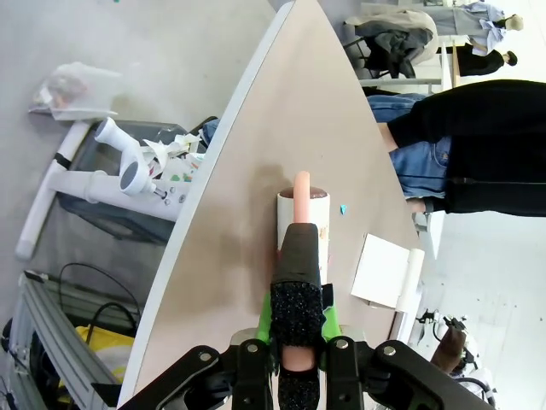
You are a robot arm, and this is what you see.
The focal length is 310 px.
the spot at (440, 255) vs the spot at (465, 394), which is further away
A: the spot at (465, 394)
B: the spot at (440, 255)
B
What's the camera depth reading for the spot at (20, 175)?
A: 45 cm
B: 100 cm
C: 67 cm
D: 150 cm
C
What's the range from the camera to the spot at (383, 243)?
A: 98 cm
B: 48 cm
B
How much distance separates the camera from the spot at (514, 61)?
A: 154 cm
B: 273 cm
B
